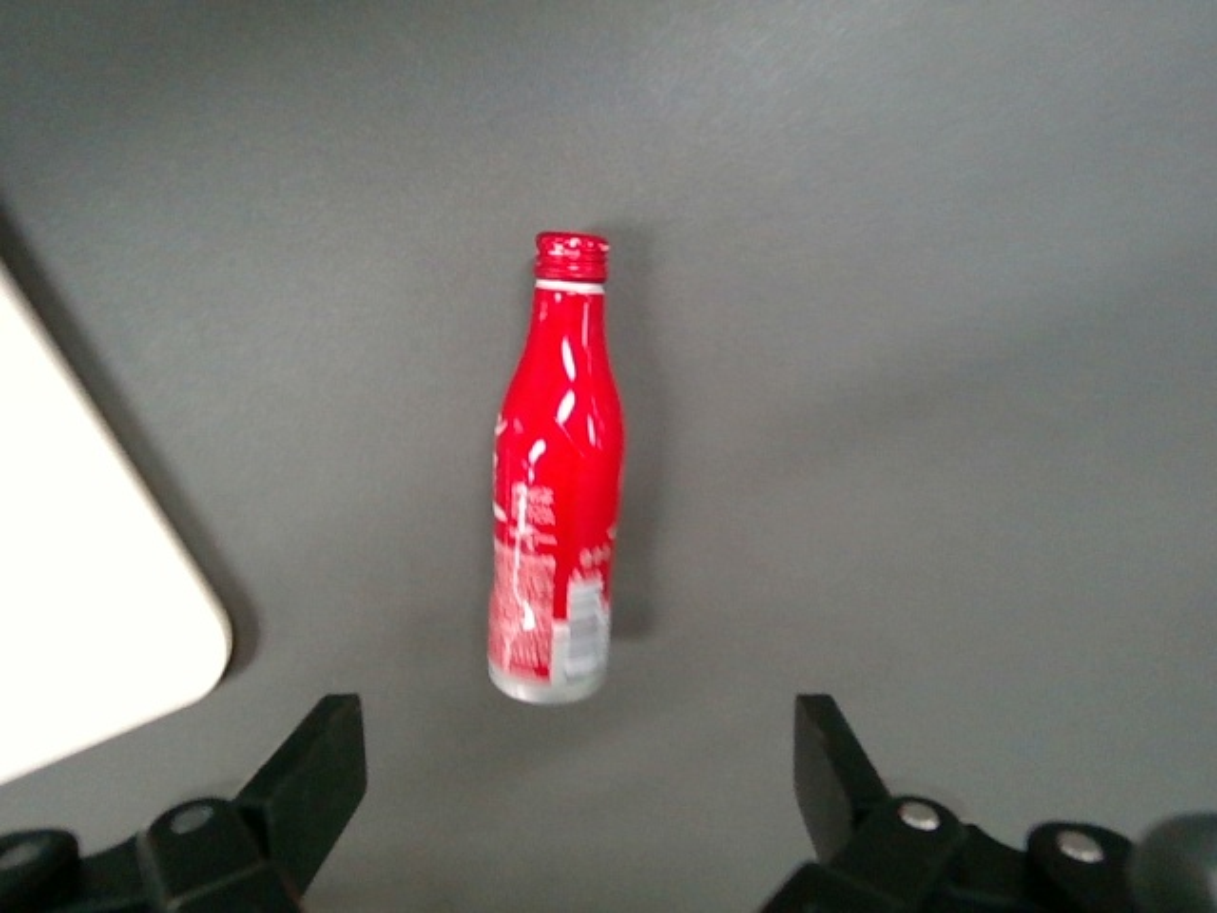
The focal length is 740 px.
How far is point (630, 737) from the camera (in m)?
0.356
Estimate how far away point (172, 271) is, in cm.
30.3
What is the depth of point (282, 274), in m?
0.303
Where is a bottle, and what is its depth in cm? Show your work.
Location: (558, 499)
Edges: (551, 703), (565, 233)
Apparent span = √((565 − 551)² + (703 − 233)²) = 470 px
True span ≈ 18.3 cm
Depth = focal length × true span ÷ apparent span = 740 × 18.3 ÷ 470 = 28.8 cm
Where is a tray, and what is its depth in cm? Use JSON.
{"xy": [77, 571], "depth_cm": 33.2}
